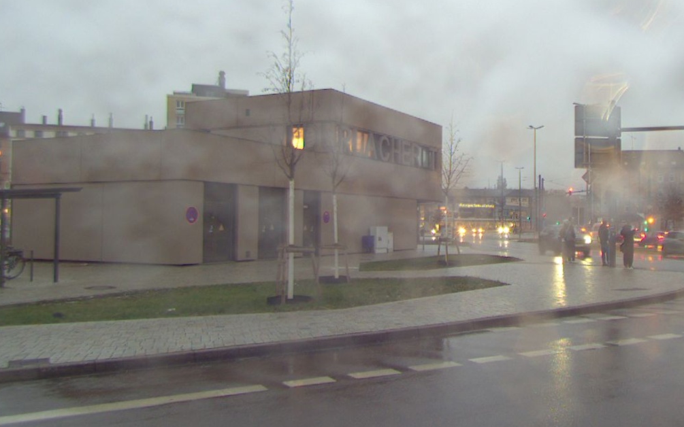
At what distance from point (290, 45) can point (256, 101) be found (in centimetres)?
2032

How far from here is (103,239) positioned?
2576 centimetres

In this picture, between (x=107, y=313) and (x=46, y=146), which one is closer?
(x=107, y=313)

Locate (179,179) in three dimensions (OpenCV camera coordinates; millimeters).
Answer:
(-5479, -1111, 23936)

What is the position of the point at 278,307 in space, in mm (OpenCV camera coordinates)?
(-1064, 1546, 11764)

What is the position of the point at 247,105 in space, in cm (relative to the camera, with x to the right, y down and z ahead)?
(-458, -516, 3399)

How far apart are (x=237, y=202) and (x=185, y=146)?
10.8ft

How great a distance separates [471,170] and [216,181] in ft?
31.6

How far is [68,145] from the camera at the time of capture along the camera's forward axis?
26.9m

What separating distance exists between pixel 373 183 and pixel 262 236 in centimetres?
875

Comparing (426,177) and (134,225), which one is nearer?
(134,225)

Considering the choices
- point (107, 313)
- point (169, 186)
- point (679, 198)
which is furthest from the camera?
point (679, 198)

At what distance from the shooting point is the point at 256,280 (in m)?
19.4

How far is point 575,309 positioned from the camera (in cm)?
1093

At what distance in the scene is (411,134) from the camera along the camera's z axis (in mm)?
38938

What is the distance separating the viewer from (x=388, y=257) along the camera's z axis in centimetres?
2789

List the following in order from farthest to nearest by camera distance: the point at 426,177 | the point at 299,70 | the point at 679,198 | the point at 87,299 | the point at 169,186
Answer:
the point at 679,198 > the point at 426,177 > the point at 169,186 > the point at 87,299 > the point at 299,70

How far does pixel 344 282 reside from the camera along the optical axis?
17.8m

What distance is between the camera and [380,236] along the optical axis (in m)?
34.7

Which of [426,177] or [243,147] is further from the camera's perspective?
[426,177]

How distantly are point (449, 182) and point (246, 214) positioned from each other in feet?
26.3

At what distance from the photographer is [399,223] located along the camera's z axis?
37818 mm

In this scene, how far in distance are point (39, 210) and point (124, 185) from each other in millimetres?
4623
